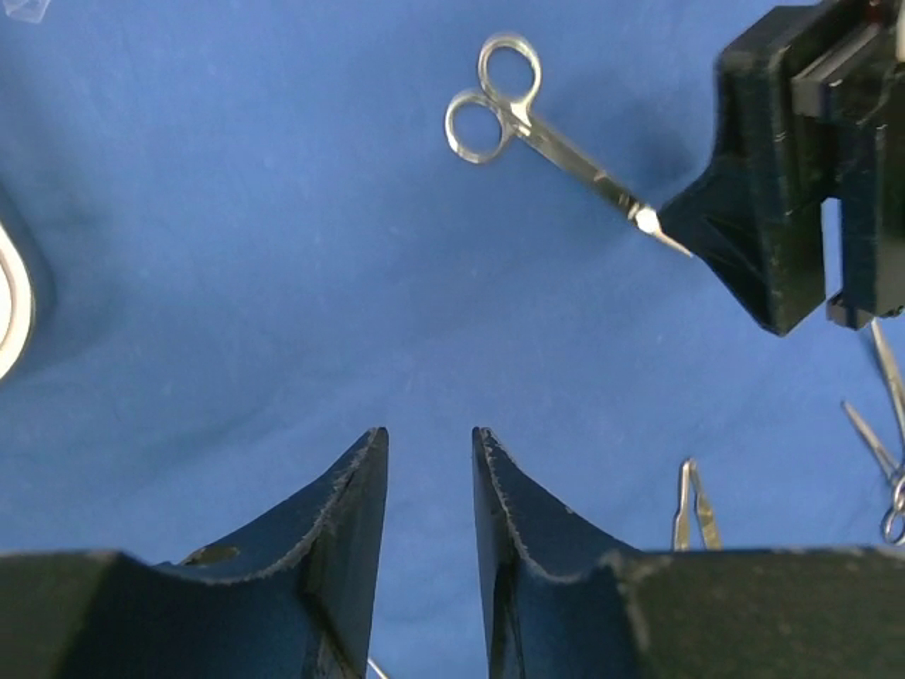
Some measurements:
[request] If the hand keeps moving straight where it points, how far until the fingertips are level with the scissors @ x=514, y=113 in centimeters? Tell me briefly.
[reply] That'd be 14.5 centimetres.
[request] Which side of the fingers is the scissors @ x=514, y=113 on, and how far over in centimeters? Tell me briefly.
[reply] My estimate is 3.1 centimetres to the right.
